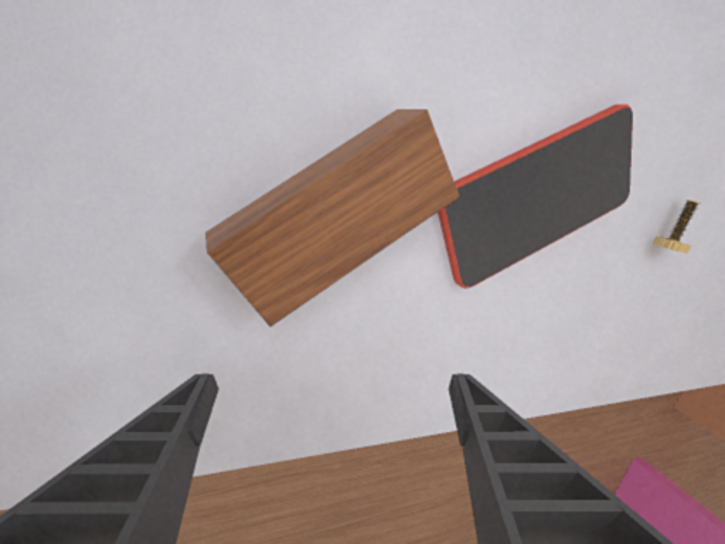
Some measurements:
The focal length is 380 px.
Taken left-right from the claw, the bolt at (678,230) is located 26.2 cm to the right.
The TCP must translate sideways to align with pixel (224,170), by 5.5 cm to the left.
The TCP must translate sideways to align with the phone at (538,196), by 12.1 cm to the right.
Relative to the gripper, pixel (557,21) is on the right.
Pixel (156,133) is positioned to the gripper's left.
The gripper's remaining advance to be level with pixel (557,21) is 18.9 cm.
